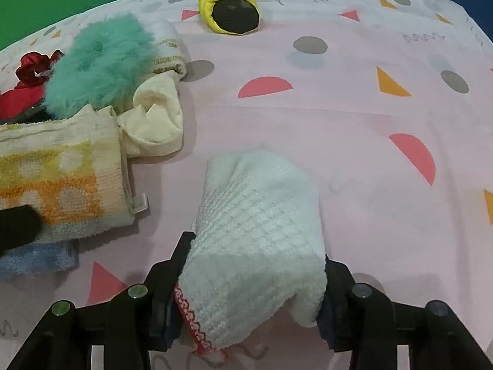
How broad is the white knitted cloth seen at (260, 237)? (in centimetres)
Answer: 4.9 cm
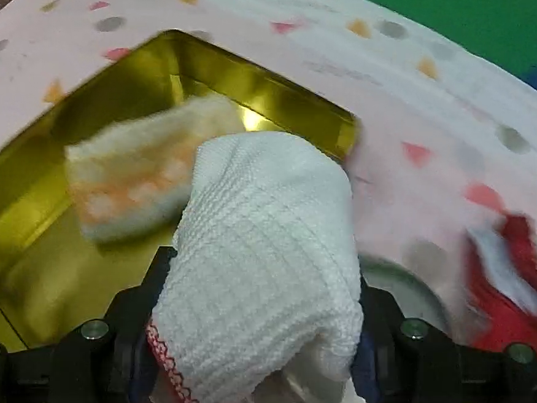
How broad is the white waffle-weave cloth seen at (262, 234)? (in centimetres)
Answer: 4.9 cm
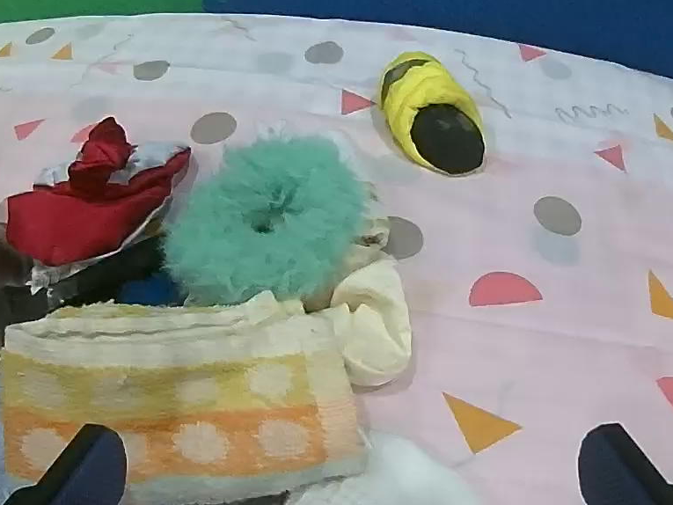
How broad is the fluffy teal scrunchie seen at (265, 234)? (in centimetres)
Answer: 8.4 cm
